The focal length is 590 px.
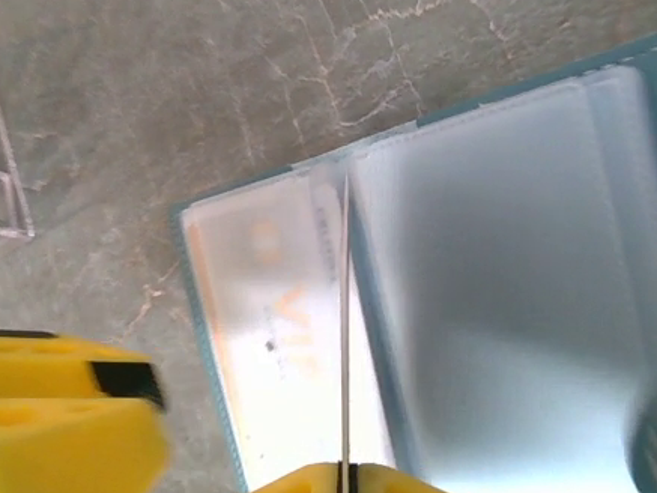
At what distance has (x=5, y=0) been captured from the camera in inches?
10.60

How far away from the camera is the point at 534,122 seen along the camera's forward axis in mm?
112

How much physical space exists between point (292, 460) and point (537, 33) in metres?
0.127

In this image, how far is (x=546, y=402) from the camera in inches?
4.53

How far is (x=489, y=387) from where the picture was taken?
0.403 feet

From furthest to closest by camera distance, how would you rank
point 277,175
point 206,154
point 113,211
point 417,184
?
point 113,211
point 206,154
point 277,175
point 417,184

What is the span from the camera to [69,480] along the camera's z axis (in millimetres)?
103

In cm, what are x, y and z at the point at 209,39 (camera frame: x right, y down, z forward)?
(-3.5, -6.0, 17.6)

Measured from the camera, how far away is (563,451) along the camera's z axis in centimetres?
11.3

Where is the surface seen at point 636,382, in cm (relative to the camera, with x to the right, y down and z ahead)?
(5.7, 2.5, 10.5)

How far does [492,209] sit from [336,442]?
0.075 m

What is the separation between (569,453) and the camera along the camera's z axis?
0.112m

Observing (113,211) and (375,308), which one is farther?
(113,211)

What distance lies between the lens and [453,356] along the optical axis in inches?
5.04

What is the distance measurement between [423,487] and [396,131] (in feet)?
0.265

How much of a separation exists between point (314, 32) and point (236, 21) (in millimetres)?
31

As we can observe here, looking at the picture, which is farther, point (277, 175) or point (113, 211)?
point (113, 211)

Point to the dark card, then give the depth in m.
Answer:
[348,338], 0.143 m
